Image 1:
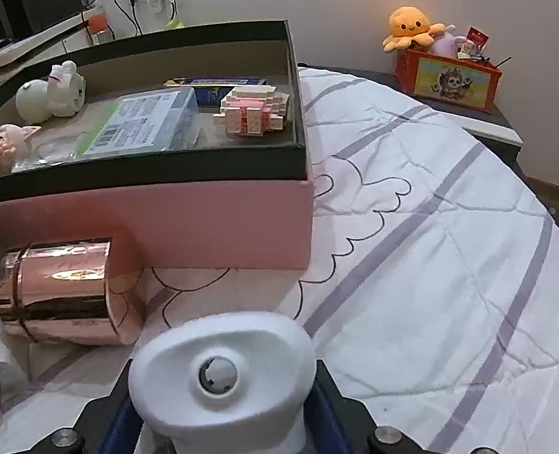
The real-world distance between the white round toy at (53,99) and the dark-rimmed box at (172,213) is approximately 0.239 m.
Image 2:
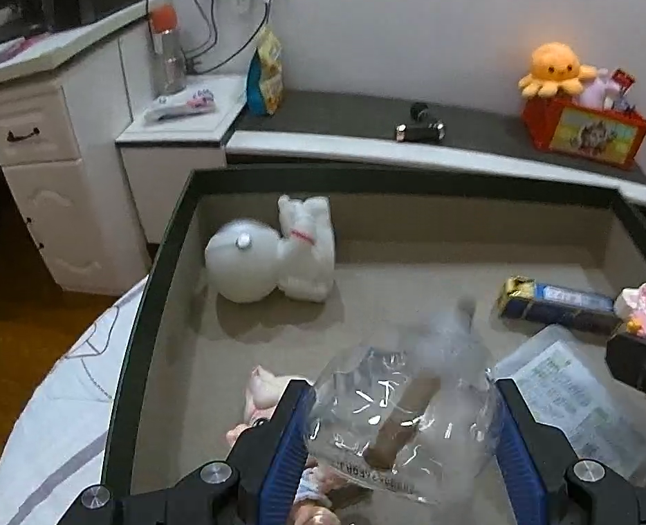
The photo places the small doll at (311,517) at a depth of 0.122 m.
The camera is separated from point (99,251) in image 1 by 0.113 m.
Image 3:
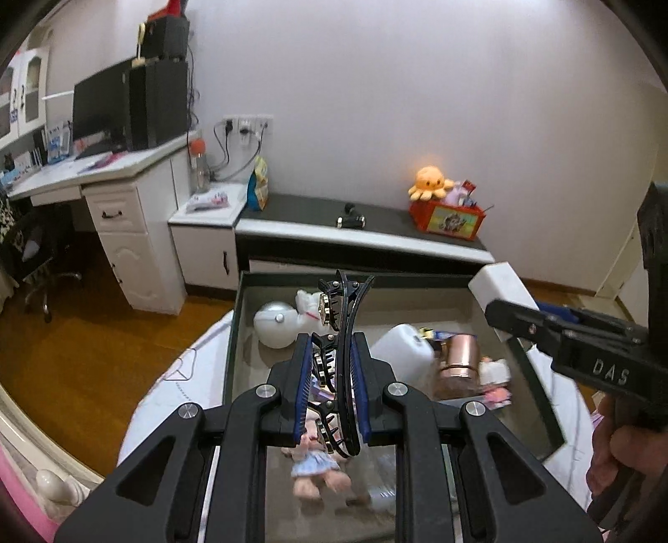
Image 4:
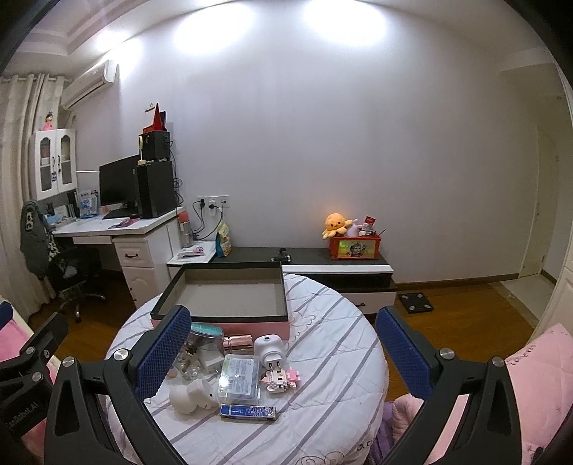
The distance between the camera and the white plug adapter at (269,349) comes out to 0.326 m.
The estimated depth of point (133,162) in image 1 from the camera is 0.118 m.
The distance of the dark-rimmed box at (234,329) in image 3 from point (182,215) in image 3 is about 0.945 m.
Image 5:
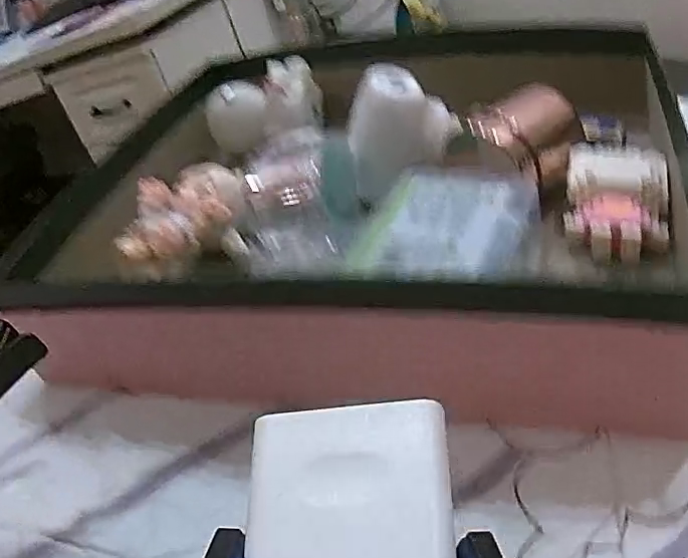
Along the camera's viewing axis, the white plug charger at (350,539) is 0.100 m out.
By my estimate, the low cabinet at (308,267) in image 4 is 1.330 m from the camera.
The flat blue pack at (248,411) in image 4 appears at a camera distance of 0.241 m.
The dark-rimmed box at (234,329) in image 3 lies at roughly 0.193 m from the camera.
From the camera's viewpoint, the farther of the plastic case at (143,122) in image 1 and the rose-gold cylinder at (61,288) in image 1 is the plastic case.
